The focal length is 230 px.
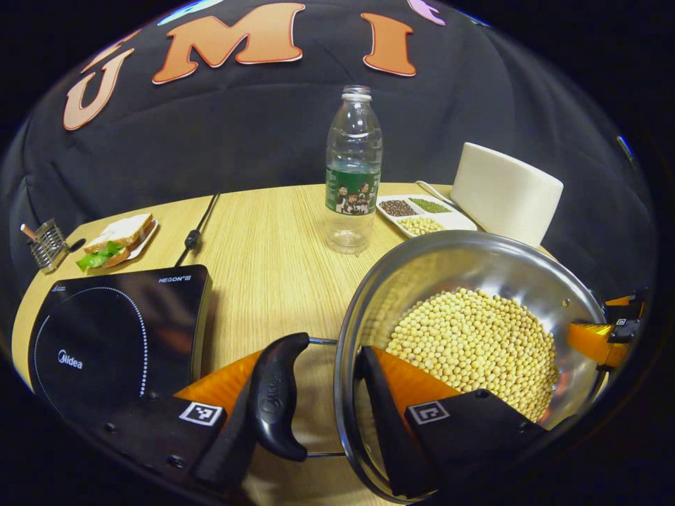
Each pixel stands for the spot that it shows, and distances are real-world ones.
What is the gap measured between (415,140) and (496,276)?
0.470 metres

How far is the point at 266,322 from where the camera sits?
7.08 inches

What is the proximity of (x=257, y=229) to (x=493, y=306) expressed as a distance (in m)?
0.316

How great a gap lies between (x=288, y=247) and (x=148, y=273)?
168mm

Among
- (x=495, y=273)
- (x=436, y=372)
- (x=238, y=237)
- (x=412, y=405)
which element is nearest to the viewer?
(x=412, y=405)

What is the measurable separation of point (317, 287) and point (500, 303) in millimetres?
200

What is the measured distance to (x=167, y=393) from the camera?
0.261ft

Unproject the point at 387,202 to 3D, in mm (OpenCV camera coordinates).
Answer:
(91, -101, 386)

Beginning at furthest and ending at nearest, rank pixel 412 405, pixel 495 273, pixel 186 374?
pixel 495 273
pixel 186 374
pixel 412 405

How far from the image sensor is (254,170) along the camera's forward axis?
464mm

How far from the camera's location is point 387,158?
1.733ft

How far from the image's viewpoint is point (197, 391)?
7.0 cm

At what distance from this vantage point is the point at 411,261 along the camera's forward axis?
0.551 ft

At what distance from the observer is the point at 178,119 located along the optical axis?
31.6 centimetres

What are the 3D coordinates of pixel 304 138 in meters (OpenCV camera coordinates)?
(-0.066, -0.292, 0.442)

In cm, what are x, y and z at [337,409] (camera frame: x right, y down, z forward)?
(0.3, 8.1, 8.0)

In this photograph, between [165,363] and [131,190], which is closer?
[165,363]

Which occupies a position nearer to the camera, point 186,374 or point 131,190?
point 186,374

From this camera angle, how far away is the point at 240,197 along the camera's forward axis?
1.304 feet

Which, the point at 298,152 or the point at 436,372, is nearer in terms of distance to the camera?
the point at 436,372

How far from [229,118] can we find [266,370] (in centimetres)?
51.6

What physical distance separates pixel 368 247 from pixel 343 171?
11.7 cm

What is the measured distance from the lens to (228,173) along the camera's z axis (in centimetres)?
45.1
